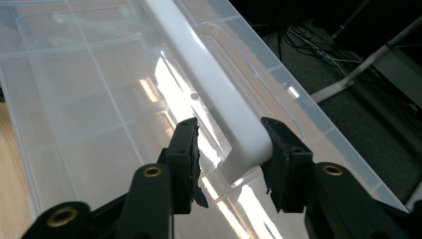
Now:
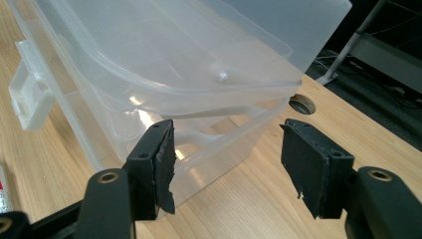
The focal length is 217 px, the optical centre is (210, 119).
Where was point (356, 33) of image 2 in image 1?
[386, 46]
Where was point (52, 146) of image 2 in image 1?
out of view
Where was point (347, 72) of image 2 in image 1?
[364, 79]
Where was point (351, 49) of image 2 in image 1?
[376, 61]
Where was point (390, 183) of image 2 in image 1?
on the gripper
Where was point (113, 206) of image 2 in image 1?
on the gripper
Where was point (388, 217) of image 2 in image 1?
on the gripper
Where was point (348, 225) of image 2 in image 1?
on the gripper
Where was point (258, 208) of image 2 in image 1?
out of view
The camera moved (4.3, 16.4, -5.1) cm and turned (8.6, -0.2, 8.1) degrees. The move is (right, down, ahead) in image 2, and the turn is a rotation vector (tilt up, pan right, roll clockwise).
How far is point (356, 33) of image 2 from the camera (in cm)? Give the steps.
Match in image 1: (386, 46)
Lens distortion: small
With the camera's turn undone = (386, 46) rotated by (-8.6, 0.2, -8.1) degrees = (370, 58)
Parallax in y = 58 - 33 = 25 px
Pixels from centre = 58 - 119 = -61 px
Depth = (focal length * move down - pixels from centre * move ahead) / parallax = (217 * 16.4 - (-61) * (-5.1)) / 25 = (3558.8 - 311.1) / 25 = 3247.7 / 25 = 129.9 cm
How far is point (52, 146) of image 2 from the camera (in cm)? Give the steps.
Match in image 1: out of view, so can't triangulate
Depth by eye ~ 24.0 cm
